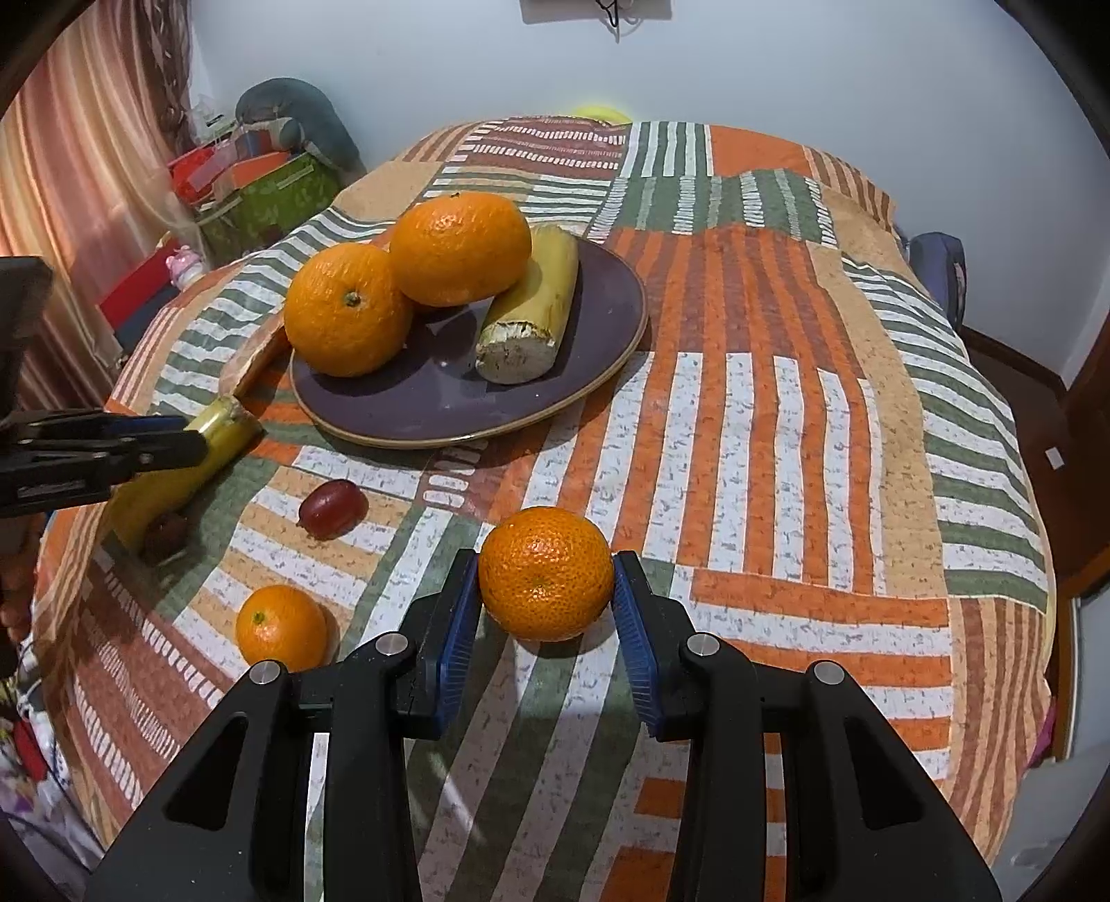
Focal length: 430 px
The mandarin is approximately 3.5 cm in width.
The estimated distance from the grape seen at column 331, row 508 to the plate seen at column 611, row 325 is 14.8 cm.
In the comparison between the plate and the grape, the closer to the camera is the grape.
